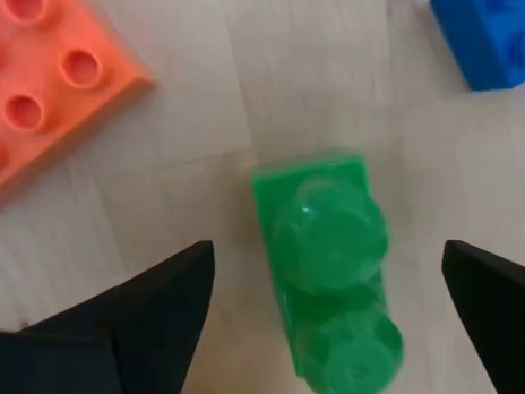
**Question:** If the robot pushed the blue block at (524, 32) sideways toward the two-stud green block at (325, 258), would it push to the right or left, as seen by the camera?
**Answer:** left

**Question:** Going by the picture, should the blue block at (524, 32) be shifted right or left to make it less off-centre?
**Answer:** left

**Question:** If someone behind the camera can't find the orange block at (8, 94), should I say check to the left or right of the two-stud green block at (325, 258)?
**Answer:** left

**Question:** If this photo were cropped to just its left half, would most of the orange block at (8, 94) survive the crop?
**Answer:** yes

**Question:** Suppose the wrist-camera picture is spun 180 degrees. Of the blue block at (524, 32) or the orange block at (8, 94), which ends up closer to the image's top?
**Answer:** the orange block

